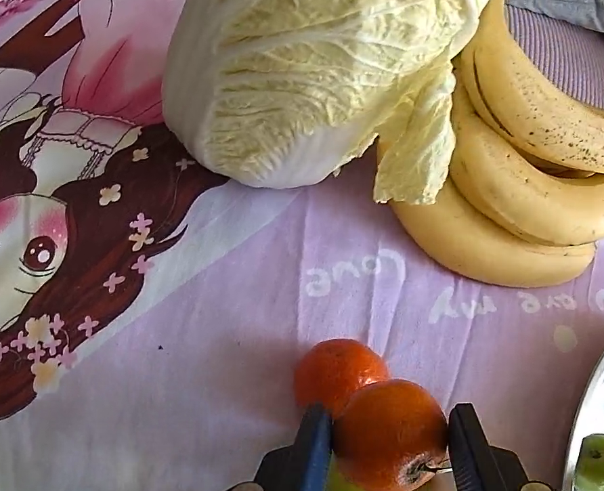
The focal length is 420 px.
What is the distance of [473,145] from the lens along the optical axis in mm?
173

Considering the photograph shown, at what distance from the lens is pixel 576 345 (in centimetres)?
20.1

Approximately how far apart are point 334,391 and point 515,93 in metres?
0.14

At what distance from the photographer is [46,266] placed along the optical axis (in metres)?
0.18

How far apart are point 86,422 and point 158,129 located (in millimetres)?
162

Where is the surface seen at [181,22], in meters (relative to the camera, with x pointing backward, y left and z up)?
(-0.140, 0.050, 0.086)

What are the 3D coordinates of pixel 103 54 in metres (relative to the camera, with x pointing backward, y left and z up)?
(-0.253, 0.147, 0.140)

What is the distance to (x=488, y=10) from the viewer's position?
0.466 ft

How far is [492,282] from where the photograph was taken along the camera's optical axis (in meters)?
0.21

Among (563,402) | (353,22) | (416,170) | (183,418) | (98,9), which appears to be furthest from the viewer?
(98,9)

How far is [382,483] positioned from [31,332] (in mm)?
172

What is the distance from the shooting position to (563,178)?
190 mm

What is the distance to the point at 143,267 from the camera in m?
0.19

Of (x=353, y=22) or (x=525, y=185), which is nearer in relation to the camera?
(x=353, y=22)

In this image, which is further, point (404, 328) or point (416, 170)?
point (404, 328)

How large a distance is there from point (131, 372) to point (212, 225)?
8.0 cm

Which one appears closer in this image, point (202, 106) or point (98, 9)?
point (202, 106)

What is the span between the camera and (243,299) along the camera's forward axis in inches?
7.42

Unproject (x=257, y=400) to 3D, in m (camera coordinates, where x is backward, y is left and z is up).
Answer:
(-0.169, 0.021, -0.065)

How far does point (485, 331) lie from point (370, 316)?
6.5 centimetres

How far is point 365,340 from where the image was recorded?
0.19 meters

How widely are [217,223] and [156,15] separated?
20.3 centimetres

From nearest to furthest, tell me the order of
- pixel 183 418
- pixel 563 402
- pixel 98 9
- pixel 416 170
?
pixel 416 170
pixel 183 418
pixel 563 402
pixel 98 9
